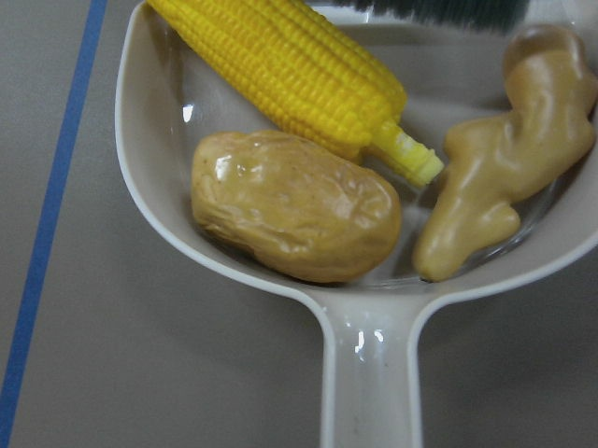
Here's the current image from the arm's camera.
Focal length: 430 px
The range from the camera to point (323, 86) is 20 cm.
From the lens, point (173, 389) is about 21 cm away.
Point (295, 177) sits 18 cm from the camera.
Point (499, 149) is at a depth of 19 cm.
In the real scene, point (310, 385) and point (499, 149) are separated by 14 cm, point to point.
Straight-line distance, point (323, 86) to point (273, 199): 6 cm.
